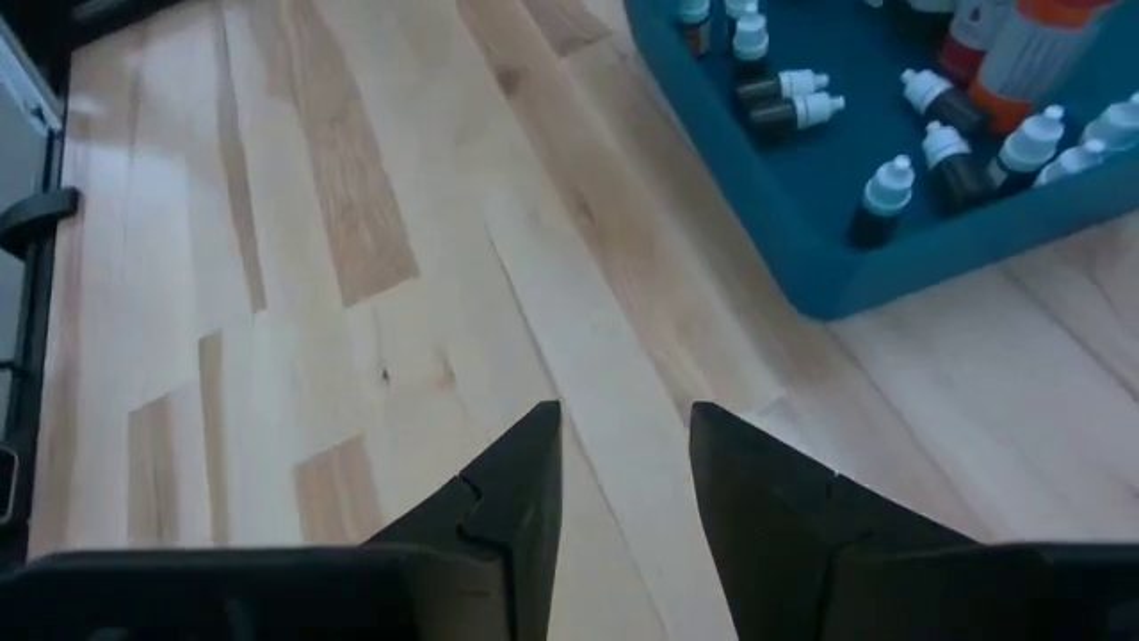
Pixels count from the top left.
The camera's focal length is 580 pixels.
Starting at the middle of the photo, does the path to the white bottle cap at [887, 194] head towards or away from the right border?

Towards

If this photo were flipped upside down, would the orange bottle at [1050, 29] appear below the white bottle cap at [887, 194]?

Yes

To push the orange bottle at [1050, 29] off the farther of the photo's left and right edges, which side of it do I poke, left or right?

Right

